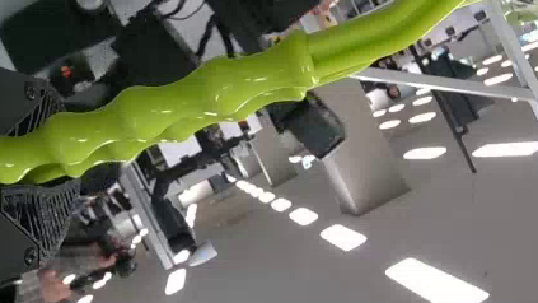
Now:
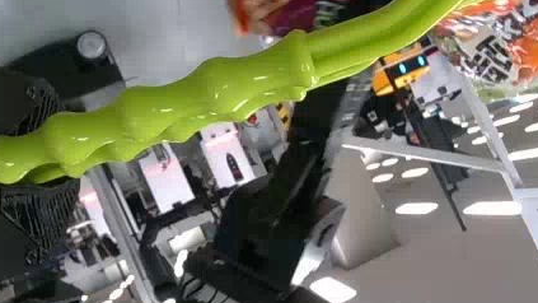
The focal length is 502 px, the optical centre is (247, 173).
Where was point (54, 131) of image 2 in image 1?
moved
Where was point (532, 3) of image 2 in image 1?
out of view
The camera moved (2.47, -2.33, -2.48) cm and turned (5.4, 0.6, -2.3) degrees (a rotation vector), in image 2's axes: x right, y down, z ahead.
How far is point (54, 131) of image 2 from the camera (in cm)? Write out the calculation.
In image 1: it moved, so can't triangulate
Depth by eye ≈ 13.8 cm
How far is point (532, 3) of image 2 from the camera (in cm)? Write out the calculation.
In image 1: out of view, so can't triangulate
Depth by eye ≈ 81.2 cm
